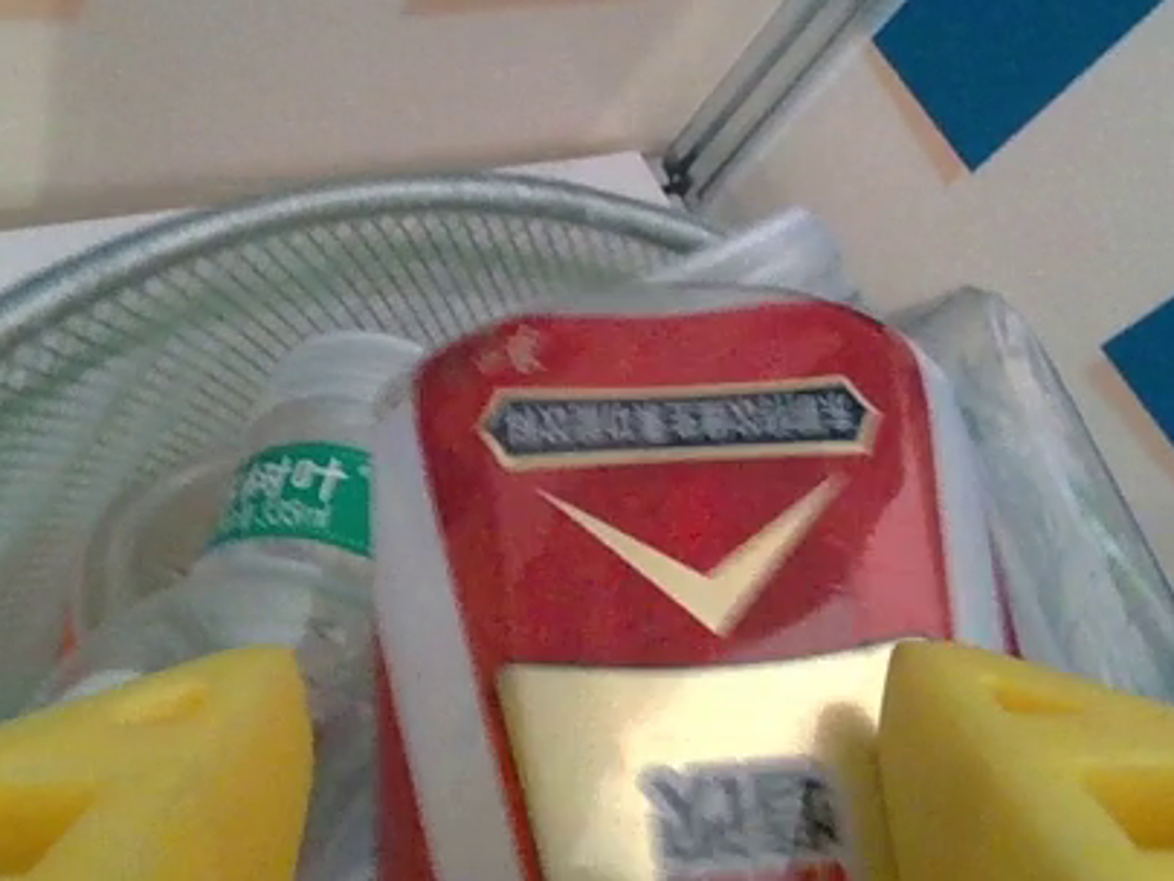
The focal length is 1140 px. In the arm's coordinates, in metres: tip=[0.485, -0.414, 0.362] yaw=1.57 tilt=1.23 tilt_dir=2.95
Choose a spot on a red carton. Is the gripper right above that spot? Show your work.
Red carton: pixel (662, 482)
Where the gripper would land: (589, 705)
Offset right in the image: about 0.004 m
Offset up in the image: about 0.019 m
Image right, in the arm's axes = (cos(yaw), sin(yaw)) = (cos(1.57), sin(1.57)) = (0.001, 1.000)
Image up, in the arm's axes = (-sin(yaw), cos(yaw)) = (-1.000, 0.001)
Move = offset right * image right + offset up * image up = 0.004 * (0.001, 1.000) + 0.019 * (-1.000, 0.001) = (-0.019, 0.004) m
New position = tip + move = (0.485, -0.414) + (-0.019, 0.004) = (0.466, -0.410) m
Distance to move = sqrt((-0.019)^2 + 0.004^2) = 0.019 m
Lined up (within 0.02 m)? 0.019 < 0.02, so yes
